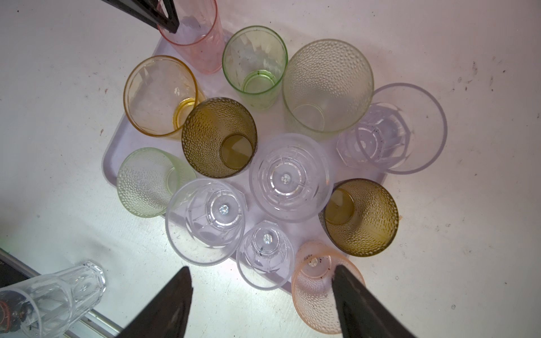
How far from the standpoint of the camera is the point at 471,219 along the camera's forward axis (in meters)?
0.26

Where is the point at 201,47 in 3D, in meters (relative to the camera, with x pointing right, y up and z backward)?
(-0.075, 0.142, -0.236)

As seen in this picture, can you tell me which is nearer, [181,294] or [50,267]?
[181,294]

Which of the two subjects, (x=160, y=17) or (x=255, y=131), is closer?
(x=255, y=131)

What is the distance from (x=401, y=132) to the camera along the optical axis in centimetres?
22.7

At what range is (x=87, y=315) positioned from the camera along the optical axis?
29.5 cm

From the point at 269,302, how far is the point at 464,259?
27.4cm

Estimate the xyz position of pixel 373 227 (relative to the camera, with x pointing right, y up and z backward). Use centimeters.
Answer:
(12.9, -6.3, -21.6)

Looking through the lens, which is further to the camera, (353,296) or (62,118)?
(62,118)

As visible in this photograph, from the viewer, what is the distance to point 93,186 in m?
0.31

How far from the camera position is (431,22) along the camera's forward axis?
0.28 meters

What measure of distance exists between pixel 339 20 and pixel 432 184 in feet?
0.87

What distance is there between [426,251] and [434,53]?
269mm

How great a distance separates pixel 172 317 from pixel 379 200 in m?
0.21

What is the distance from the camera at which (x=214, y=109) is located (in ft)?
0.69

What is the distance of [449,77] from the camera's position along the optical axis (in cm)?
27.6

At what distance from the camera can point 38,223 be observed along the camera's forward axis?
1.017 ft
